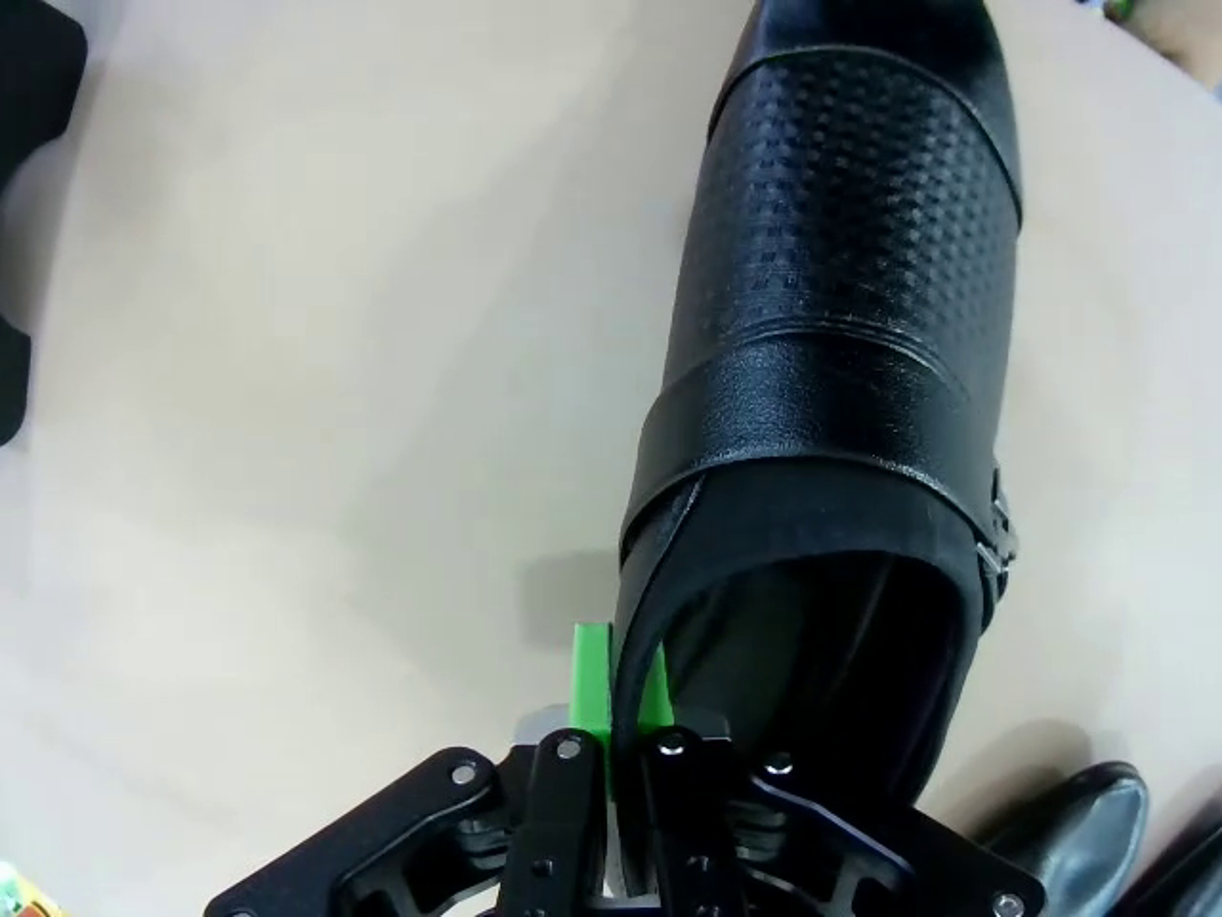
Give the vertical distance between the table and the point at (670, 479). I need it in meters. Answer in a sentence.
It's 0.081 m up.
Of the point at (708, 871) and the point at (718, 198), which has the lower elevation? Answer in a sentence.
The point at (718, 198) is lower.
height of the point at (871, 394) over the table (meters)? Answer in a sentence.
It's 0.083 m up.
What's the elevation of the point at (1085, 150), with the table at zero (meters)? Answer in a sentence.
It's 0.000 m up.
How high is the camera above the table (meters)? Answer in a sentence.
It's 0.187 m up.
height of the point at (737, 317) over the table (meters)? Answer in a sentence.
Its height is 0.068 m.
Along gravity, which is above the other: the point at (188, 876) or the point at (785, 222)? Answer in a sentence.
It's the point at (785, 222).
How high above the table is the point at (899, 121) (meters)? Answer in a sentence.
It's 0.059 m up.
